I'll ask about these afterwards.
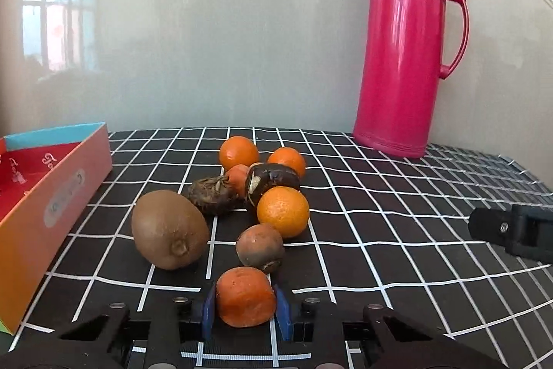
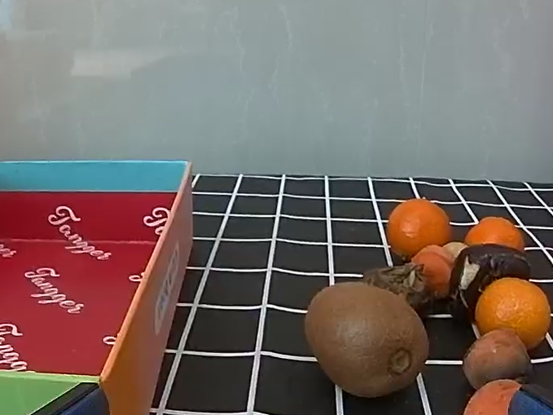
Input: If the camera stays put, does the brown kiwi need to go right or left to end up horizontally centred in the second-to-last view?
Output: right
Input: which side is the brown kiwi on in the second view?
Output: right
